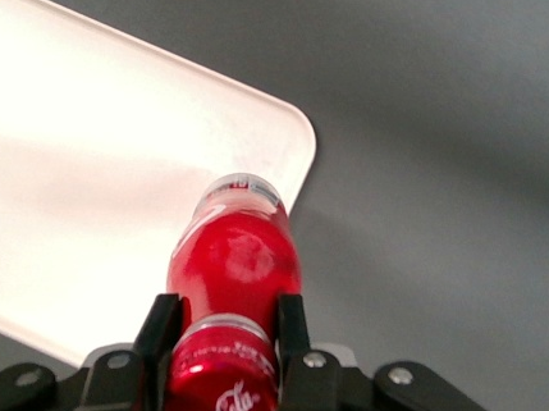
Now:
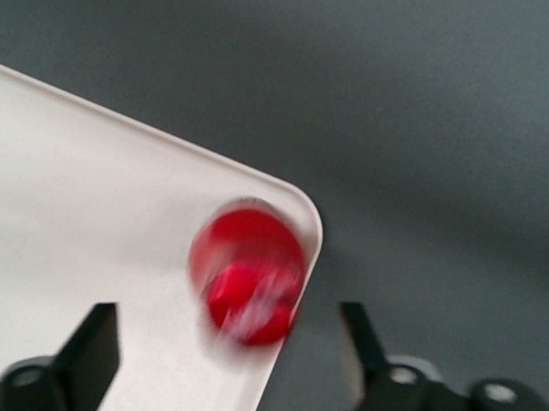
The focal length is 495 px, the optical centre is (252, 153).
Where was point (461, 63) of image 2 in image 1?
[439, 7]
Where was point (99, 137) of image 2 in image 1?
[140, 66]
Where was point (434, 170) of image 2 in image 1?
[412, 97]
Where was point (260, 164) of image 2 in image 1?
[268, 89]
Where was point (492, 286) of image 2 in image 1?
[456, 192]
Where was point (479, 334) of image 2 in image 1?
[443, 231]
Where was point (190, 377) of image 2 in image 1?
hidden
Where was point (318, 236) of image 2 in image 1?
[313, 148]
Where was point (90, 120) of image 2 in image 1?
[133, 52]
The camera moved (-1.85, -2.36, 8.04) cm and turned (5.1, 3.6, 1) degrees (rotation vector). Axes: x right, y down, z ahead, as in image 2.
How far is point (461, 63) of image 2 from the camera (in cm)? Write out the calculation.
Same point in image 1: (439, 7)
Lens distortion: small
Corrected for the turn = (439, 7) rotated by (-5.1, -3.6, -1) degrees = (399, 53)
Disparity in x = 399 - 461 = -62 px
Pixels from centre = 399 - 252 = 147 px
Depth = (focal length * move right - pixels from centre * move ahead) / disparity = (495 * (-1.85) - 147 * 8.04) / (-62) = (-915.75 - 1181.88) / (-62) = -2097.63 / (-62) = 33.8 cm
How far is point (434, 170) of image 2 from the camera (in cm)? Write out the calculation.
Same point in image 1: (412, 97)
Lens distortion: small
Corrected for the turn = (412, 97) rotated by (-5.1, -3.6, -1) degrees = (377, 139)
Disparity in x = 377 - 434 = -57 px
Pixels from centre = 377 - 252 = 125 px
Depth = (focal length * move right - pixels from centre * move ahead) / disparity = (495 * (-1.85) - 125 * 8.04) / (-57) = (-915.75 - 1005) / (-57) = -1920.75 / (-57) = 33.7 cm
